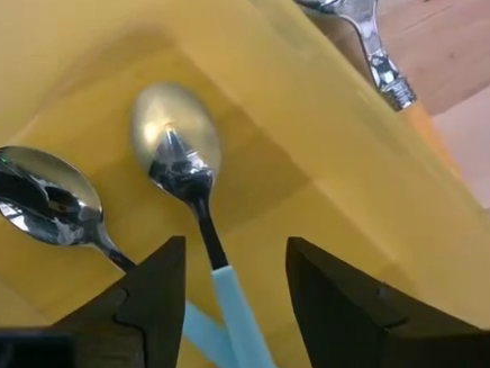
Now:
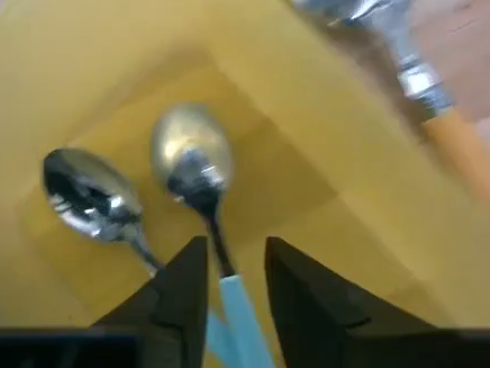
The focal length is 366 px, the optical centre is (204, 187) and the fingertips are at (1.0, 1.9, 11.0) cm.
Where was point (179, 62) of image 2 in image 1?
[138, 42]
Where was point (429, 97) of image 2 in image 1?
[395, 90]
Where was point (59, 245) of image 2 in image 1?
[8, 251]
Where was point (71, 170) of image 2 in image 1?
[19, 171]
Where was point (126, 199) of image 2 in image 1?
[85, 198]
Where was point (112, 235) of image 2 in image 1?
[72, 239]
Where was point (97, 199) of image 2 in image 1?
[51, 201]
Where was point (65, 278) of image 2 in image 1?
[16, 284]
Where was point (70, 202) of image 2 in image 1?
[21, 205]
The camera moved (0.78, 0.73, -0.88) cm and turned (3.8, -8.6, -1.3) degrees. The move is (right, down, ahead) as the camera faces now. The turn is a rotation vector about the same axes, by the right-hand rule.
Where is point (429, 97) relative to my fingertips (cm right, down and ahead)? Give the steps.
Match in image 1: (395, 90)
Lens distortion: small
With the camera's turn undone = (395, 90) rotated by (-3.8, 8.6, 1.3) degrees = (470, 113)
Disparity in x = 470 - 429 = 41 px
Pixels from centre = 470 - 204 = 266 px
Depth = (focal length * move right - pixels from centre * move ahead) / disparity = (366 * 0.78 - 266 * (-0.88)) / 41 = (285.48 - (-234.08)) / 41 = 519.56 / 41 = 12.7 cm
Right of the camera = (x - centre x) * depth / focal length = (429 - 204) * 12.7 / 366 = 7.8 cm
Down from the camera = (y - centre y) * depth / focal length = (97 - 187) * 12.7 / 366 = -3.1 cm
Offset = (right, down, depth) - fingertips = (7.8, -3.1, 12.7) - (1.0, 1.9, 11.0) = (6.8, -5.0, 1.7) cm
Is that point where the fingertips would close? no
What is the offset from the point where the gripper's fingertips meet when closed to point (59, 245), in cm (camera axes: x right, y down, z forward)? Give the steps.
Match in image 1: (8, 251)
Lens distortion: small
With the camera's turn undone = (8, 251) rotated by (-3.8, 8.6, 1.3) degrees = (70, 268)
Disparity in y = 268 - 245 = 23 px
Pixels from centre = 268 - 187 = 81 px
Depth = (focal length * move down - pixels from centre * move ahead) / disparity = (366 * 0.73 - 81 * (-0.88)) / 23 = (267.18 - (-71.28)) / 23 = 338.46 / 23 = 14.7 cm
Right of the camera = (x - centre x) * depth / focal length = (59 - 204) * 14.7 / 366 = -5.8 cm
Down from the camera = (y - centre y) * depth / focal length = (245 - 187) * 14.7 / 366 = 2.3 cm
Offset = (right, down, depth) - fingertips = (-5.8, 2.3, 14.7) - (1.0, 1.9, 11.0) = (-6.8, 0.4, 3.7) cm
Is that point where the fingertips would close? no
